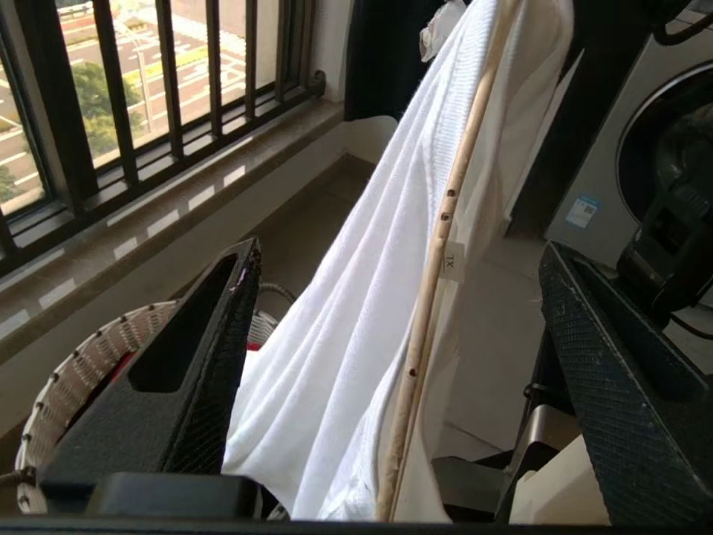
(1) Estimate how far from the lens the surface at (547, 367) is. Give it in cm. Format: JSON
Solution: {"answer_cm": 58.0}
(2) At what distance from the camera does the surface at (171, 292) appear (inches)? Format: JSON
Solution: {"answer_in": 43.5}
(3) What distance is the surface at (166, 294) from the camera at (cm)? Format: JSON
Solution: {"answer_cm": 109.7}
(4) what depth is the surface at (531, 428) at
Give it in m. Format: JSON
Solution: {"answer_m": 0.520}
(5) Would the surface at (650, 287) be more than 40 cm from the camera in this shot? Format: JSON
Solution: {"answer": true}
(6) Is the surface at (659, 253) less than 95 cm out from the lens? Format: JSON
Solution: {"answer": true}
